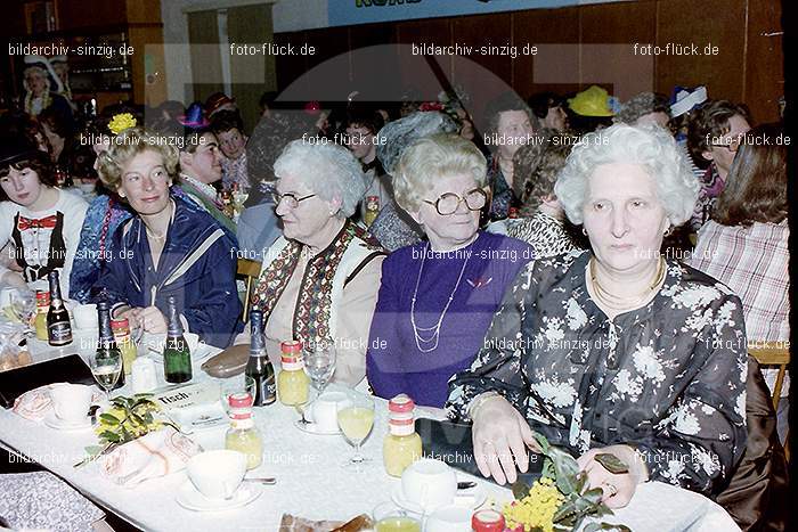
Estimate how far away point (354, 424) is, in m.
1.76
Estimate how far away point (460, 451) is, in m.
1.77
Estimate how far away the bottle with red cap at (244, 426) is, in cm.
175.1
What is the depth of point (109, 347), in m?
2.31
